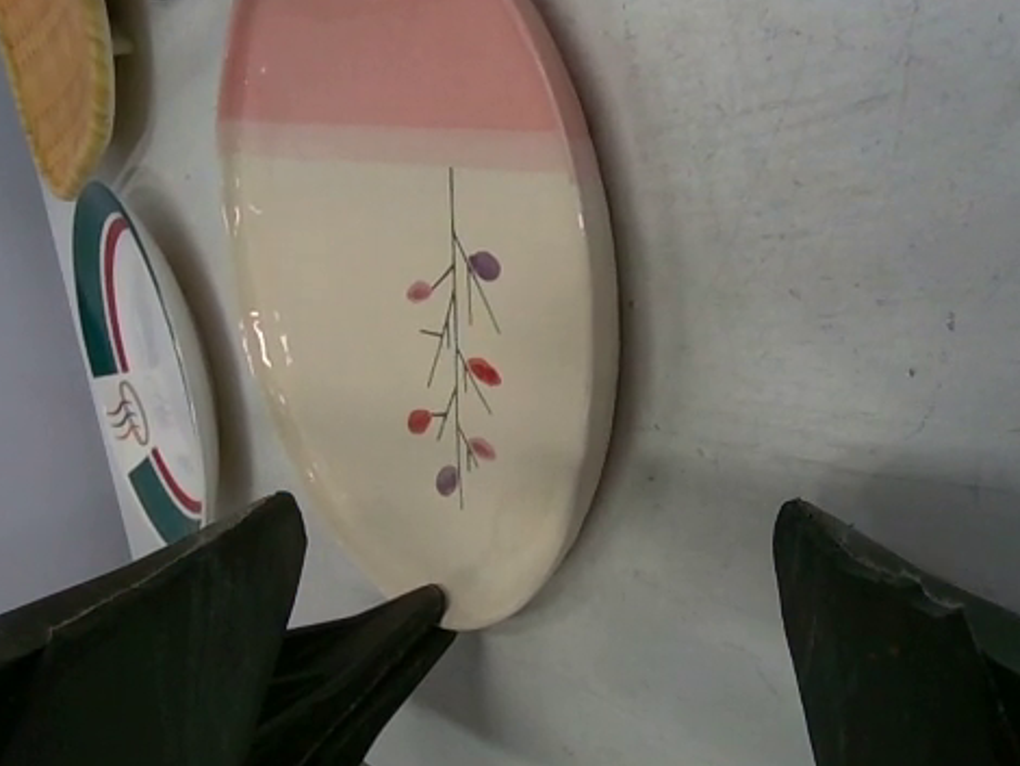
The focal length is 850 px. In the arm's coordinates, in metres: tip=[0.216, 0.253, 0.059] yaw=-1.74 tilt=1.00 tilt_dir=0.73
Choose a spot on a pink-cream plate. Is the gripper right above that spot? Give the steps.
Pink-cream plate: at (415, 205)
Going straight down, the gripper lands at: (711, 460)
Error right in the image ≈ -0.107 m
Error up in the image ≈ 0.045 m
Image right, in the arm's axes = (cos(yaw), sin(yaw)) = (cos(-1.74), sin(-1.74)) = (-0.168, -0.986)
Image up, in the arm's axes = (-sin(yaw), cos(yaw)) = (0.986, -0.168)
Move = error right × image right + error up × image up = -0.107 × (-0.168, -0.986) + 0.045 × (0.986, -0.168) = (0.062, 0.098) m
Goal = tip + move = (0.216, 0.253) + (0.062, 0.098) = (0.278, 0.351) m
Distance to move = √(0.062² + 0.098²) = 0.116 m
Lined up (within 0.02 m)? 0.116 ≥ 0.02, so no
